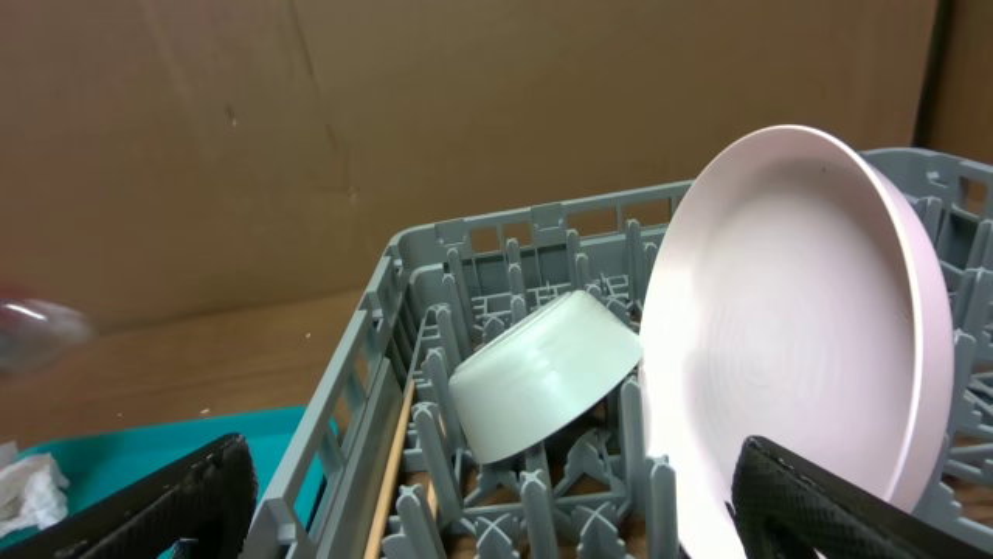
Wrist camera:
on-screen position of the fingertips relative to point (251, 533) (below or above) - above
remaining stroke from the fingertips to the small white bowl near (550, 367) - 128 millimeters
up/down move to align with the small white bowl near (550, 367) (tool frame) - down 67 millimeters
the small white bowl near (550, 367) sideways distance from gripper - right 27 millimeters
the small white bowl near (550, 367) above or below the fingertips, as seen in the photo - above
